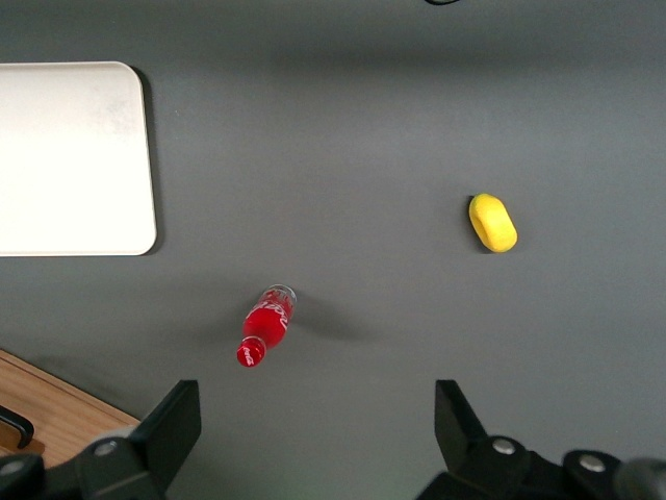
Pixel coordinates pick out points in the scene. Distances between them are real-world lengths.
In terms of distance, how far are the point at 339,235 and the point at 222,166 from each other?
0.196 m

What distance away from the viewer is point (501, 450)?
0.304 feet

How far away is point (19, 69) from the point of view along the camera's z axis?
55.1 cm

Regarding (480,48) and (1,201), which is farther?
(1,201)

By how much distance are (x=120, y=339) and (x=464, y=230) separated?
0.555 meters

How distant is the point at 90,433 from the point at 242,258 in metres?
0.339

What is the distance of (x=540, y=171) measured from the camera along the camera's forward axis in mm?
566

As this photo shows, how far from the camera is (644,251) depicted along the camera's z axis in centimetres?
58.6

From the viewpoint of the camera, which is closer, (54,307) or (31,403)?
(31,403)

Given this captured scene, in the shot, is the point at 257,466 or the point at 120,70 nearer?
the point at 120,70

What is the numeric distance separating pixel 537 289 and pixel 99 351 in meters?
0.686

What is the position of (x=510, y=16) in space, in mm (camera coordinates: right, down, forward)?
(230, -312, 529)

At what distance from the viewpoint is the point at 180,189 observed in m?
0.580

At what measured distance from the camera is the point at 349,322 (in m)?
0.614

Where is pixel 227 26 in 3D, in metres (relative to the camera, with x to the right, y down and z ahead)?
(-0.149, -0.302, 0.537)

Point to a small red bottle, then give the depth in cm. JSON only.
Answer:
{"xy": [265, 323], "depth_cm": 47.7}

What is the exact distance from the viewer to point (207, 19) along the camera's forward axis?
536mm

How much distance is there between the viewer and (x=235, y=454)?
66.2cm

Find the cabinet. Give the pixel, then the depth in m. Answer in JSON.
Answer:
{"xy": [57, 406], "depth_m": 0.594}
